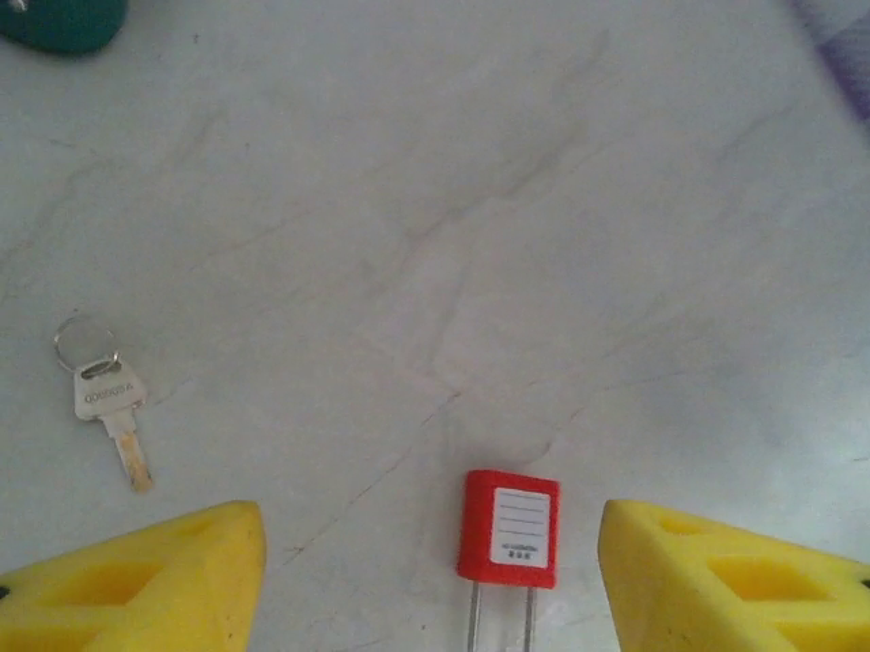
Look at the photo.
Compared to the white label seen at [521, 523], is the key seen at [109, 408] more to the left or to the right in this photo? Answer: left
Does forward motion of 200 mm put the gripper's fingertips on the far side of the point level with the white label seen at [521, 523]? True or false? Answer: True
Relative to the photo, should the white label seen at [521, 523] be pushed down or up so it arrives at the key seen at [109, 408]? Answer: up
